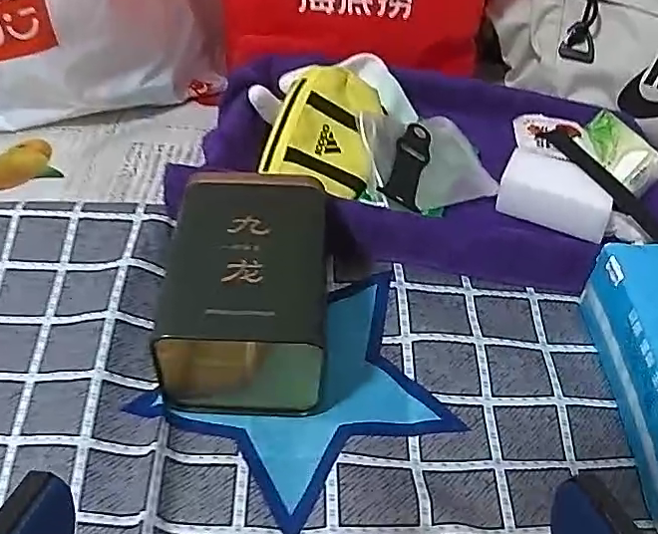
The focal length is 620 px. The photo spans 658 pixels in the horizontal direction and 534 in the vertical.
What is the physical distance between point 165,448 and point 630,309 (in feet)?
0.832

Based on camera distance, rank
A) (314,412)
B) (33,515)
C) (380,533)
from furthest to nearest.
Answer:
1. (314,412)
2. (380,533)
3. (33,515)

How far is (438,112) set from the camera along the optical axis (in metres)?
0.519

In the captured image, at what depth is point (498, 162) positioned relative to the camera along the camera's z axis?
1.549 ft

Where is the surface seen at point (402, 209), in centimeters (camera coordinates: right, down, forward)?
(4.8, -3.8, 40.1)

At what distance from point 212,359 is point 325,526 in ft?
0.300

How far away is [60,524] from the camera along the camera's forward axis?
99 mm

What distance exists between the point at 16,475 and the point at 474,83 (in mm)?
458

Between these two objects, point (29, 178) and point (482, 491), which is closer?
point (482, 491)

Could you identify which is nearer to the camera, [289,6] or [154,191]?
[154,191]

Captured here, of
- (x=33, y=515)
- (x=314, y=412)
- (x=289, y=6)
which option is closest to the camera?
(x=33, y=515)

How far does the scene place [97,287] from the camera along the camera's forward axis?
342 millimetres

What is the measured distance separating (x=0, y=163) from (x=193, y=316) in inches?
11.44

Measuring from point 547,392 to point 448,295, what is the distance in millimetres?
85

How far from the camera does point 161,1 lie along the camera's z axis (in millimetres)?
451

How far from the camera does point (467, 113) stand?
20.36 inches

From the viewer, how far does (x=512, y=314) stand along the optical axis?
36.3 cm

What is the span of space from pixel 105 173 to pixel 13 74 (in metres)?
0.115

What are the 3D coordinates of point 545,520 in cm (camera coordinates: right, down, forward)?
(10.6, 12.1, 26.5)

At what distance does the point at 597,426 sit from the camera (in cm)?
30.8

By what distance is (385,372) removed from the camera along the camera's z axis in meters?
0.326

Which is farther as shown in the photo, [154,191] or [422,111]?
[422,111]

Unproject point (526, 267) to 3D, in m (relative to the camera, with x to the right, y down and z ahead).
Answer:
(0.124, -0.001, 0.370)
